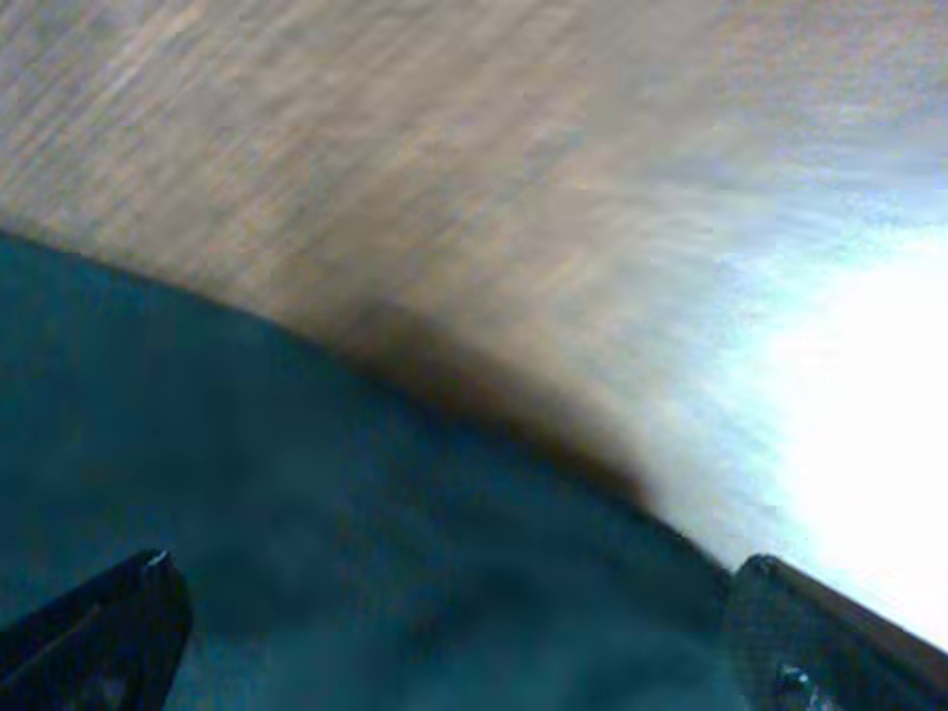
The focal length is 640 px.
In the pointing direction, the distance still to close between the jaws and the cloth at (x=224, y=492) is 0.9 in.
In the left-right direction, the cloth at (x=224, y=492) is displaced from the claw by 1.6 in to the left.
